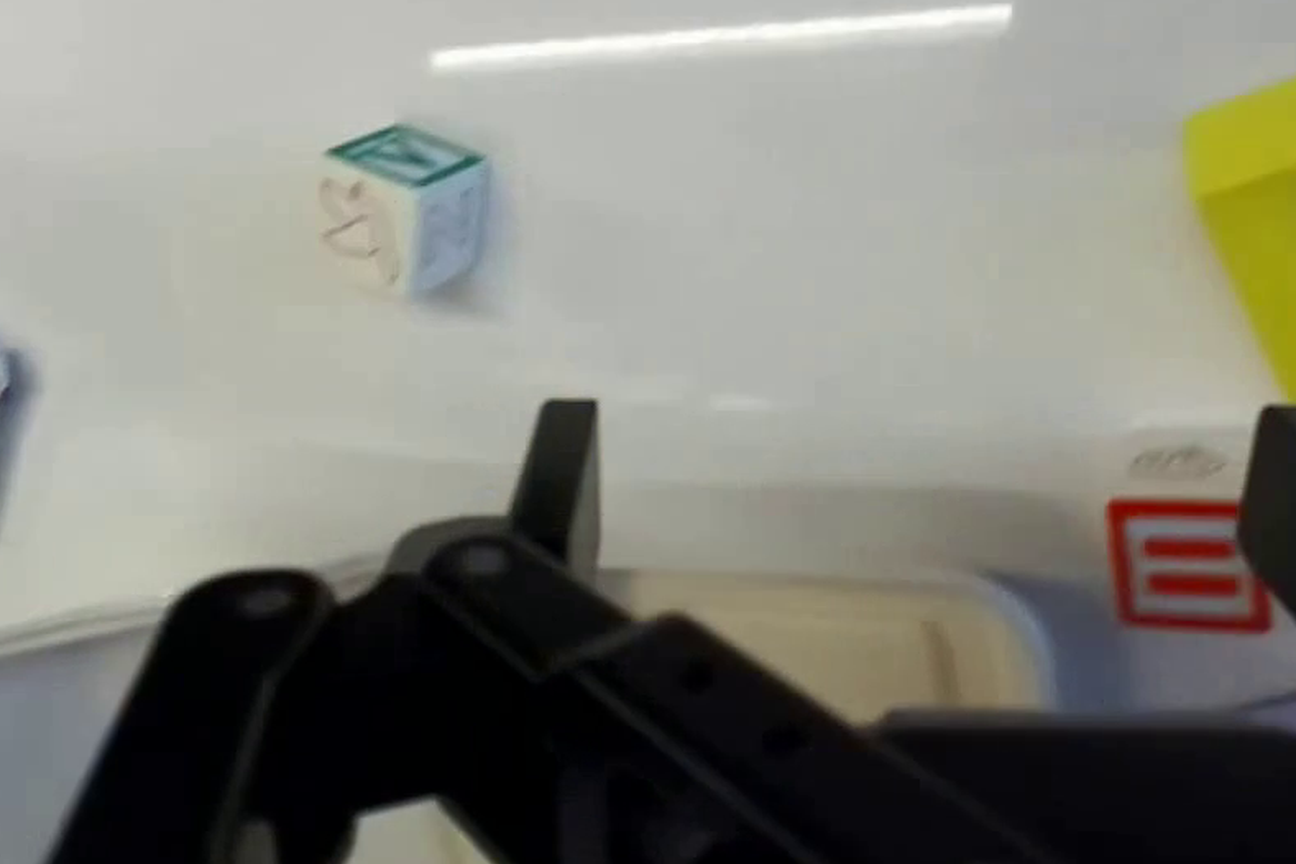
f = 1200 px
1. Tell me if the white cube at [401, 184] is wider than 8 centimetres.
no
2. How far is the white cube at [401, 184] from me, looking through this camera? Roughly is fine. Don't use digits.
twenty-nine centimetres
